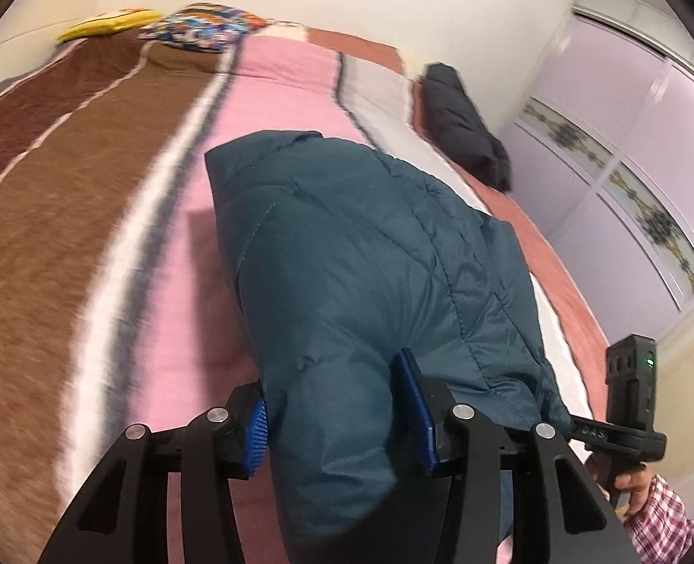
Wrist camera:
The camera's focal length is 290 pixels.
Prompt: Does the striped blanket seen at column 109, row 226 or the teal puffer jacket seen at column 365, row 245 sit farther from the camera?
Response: the striped blanket

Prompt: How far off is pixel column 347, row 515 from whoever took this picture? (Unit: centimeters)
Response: 7.4 centimeters

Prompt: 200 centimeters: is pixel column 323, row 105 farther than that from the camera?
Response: no

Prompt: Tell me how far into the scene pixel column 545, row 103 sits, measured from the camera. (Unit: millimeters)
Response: 1252 millimeters

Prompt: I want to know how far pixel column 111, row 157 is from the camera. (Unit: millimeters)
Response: 266 millimeters

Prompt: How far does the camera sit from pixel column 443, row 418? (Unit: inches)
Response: 2.9 inches

